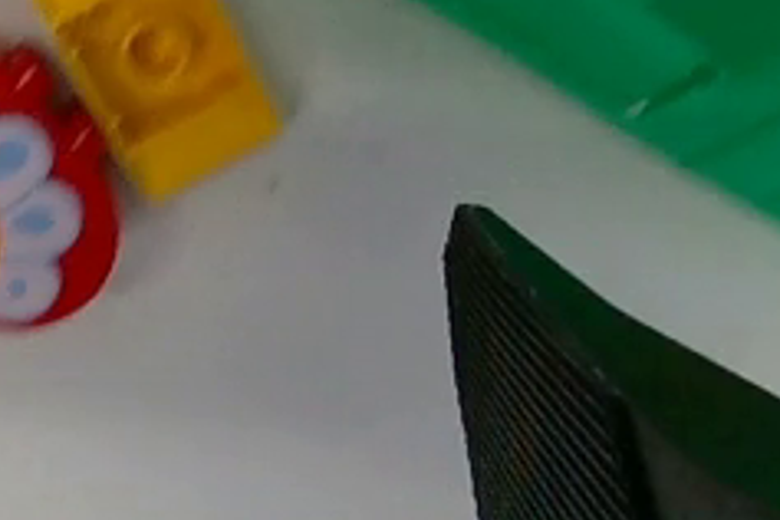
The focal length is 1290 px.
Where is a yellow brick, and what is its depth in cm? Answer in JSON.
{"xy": [172, 93], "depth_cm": 25.4}
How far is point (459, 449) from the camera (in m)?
0.300
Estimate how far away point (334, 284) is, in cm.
28.7
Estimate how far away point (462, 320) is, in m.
0.140
